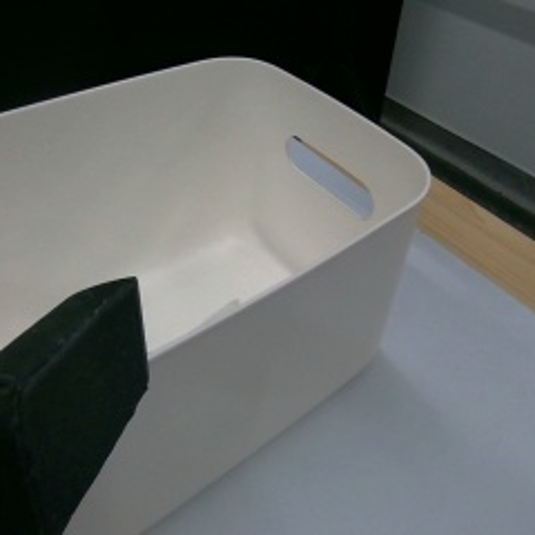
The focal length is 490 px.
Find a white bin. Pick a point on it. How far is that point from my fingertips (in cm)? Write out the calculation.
Where the fingertips would meet: pixel (356, 295), depth ≈ 11.2 cm
White bin: pixel (130, 179), depth ≈ 31.8 cm
Ahead = object depth − fingertip depth = 31.8 − 11.2 = 20.6 cm
Right of the fingertips ≈ -13.2 cm
Down from the fingertips ≈ -6.4 cm
Total distance = √(ahead² + right² + down²) = √(20.6² + (-13.2)² + (-6.4)²) = 25.3 cm
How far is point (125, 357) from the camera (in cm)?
8.4
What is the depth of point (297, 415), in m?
0.287
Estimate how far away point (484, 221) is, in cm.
47.0
